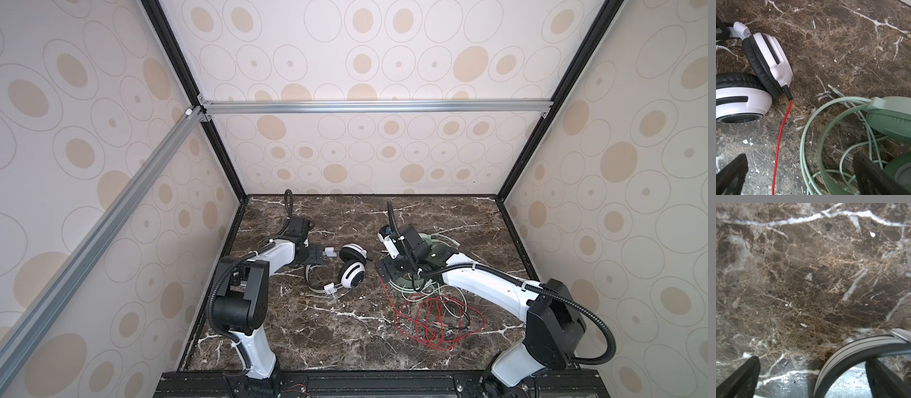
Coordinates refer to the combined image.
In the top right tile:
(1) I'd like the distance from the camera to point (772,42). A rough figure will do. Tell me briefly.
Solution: Somewhere near 0.15 m.
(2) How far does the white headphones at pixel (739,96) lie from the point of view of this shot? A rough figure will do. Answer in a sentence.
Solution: The white headphones at pixel (739,96) sit about 0.13 m away.
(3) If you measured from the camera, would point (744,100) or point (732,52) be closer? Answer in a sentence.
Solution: That would be point (744,100).
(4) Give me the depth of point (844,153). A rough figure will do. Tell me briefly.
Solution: Looks like 0.21 m.
